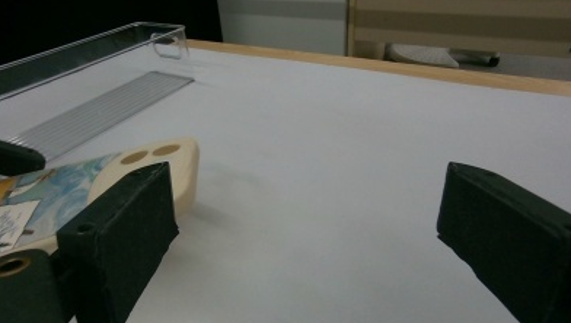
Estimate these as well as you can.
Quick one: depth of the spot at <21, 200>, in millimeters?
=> 183 mm
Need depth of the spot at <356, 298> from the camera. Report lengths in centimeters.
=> 17.7 cm
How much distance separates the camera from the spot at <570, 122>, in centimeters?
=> 29.3 cm
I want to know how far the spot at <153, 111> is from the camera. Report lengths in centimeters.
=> 37.5 cm
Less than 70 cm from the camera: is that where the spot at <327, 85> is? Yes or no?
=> yes
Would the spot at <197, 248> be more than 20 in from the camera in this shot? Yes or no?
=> no
